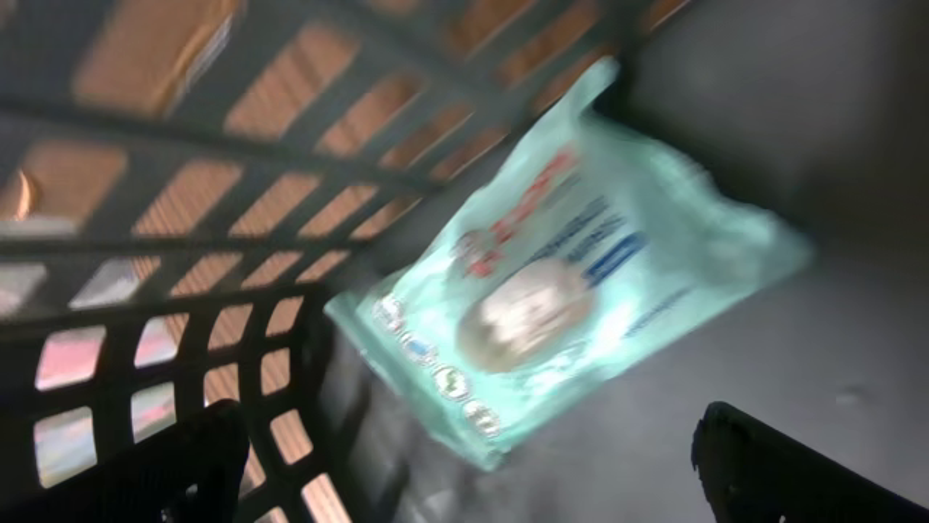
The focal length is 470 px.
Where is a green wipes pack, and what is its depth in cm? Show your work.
Pixel: (595, 253)
Endpoints: (483, 188), (638, 361)
Size in the image = √((638 − 483)² + (361 − 188)²) = 232 px
Physical size ≈ 6.4 cm
Depth = focal length × physical size / size in the image = 470 × 6.4 / 232 = 13.0 cm
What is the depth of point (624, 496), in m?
0.159
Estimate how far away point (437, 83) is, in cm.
9.8
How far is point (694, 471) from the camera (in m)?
0.149
